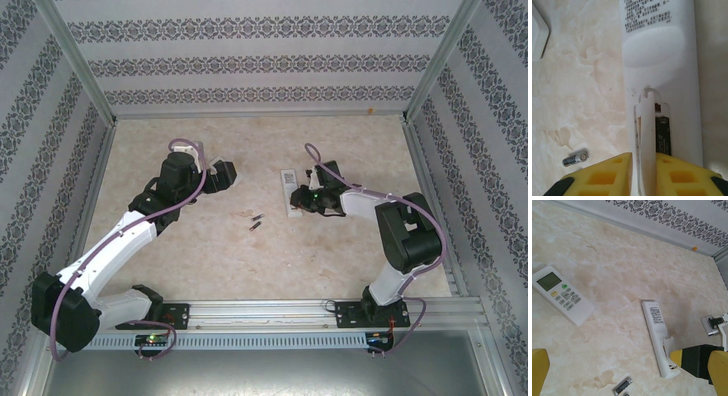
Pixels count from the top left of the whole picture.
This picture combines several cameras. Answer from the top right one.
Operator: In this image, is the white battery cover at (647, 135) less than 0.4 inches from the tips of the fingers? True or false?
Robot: false
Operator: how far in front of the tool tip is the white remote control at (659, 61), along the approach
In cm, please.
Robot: 2.3
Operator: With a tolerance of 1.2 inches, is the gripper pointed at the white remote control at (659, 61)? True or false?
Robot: false
